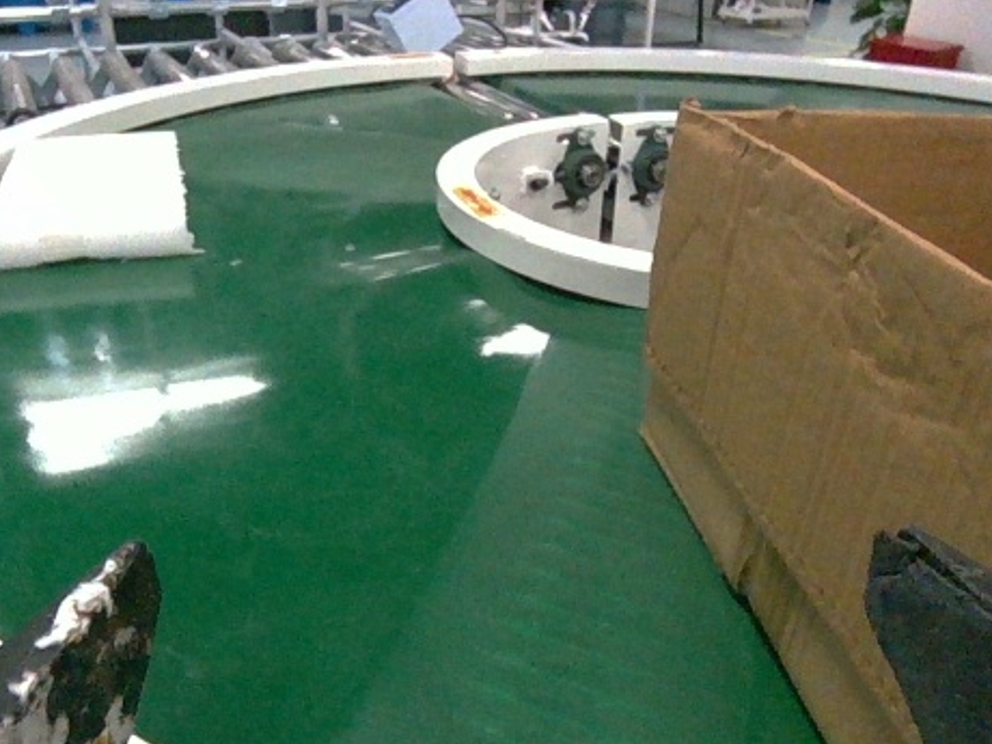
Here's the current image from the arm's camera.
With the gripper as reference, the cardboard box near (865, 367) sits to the right.
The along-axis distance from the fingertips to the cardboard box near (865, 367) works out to 17.5 cm.
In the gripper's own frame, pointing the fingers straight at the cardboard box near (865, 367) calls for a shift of 13.1 cm to the right and 7.7 cm down.
